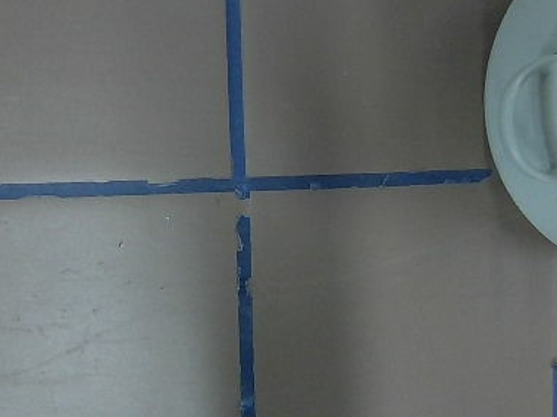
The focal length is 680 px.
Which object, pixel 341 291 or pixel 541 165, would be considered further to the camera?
pixel 341 291

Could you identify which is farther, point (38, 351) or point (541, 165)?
point (38, 351)

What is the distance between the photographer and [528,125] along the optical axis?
1.265 feet

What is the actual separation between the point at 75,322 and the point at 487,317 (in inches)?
11.73

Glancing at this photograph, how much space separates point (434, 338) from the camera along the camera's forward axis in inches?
19.93

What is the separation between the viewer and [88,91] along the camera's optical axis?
460 millimetres

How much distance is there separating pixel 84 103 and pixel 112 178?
2.09 inches

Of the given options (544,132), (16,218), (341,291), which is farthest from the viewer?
(341,291)

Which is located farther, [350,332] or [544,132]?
[350,332]

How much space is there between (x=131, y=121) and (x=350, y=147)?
0.502ft

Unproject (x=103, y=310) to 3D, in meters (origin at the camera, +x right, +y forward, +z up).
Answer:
(-0.120, 0.474, -0.070)

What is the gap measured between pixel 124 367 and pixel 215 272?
9.1 centimetres

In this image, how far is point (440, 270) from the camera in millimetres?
502

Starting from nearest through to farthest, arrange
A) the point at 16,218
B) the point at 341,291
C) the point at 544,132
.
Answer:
the point at 544,132 → the point at 16,218 → the point at 341,291

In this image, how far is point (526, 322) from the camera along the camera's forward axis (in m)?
0.51

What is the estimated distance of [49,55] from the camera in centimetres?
45.5

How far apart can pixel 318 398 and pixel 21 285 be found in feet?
0.73

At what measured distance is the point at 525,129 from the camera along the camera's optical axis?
38.6 cm

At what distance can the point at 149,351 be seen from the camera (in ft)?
1.58

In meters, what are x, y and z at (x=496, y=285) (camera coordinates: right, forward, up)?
(0.164, 0.509, -0.058)

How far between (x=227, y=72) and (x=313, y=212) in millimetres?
115

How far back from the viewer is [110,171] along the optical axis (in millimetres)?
466

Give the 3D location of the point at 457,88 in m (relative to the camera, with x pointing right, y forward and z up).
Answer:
(0.131, 0.491, 0.087)
